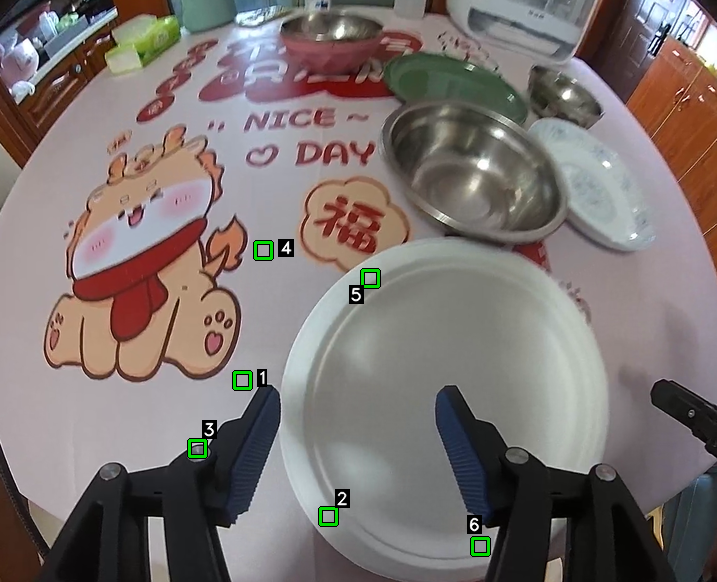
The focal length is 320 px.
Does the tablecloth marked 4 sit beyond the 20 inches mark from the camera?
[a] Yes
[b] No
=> b
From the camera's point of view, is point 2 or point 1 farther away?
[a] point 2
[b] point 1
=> b
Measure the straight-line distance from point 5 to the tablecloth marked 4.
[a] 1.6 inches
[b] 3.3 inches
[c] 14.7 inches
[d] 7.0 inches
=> b
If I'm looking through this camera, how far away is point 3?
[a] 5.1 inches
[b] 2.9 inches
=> b
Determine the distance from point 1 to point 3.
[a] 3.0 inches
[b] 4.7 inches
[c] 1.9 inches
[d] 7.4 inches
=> b
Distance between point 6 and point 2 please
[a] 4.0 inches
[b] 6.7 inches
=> a
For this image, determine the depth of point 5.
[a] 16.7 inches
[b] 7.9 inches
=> b
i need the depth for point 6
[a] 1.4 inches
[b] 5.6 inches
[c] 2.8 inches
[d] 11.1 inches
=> b
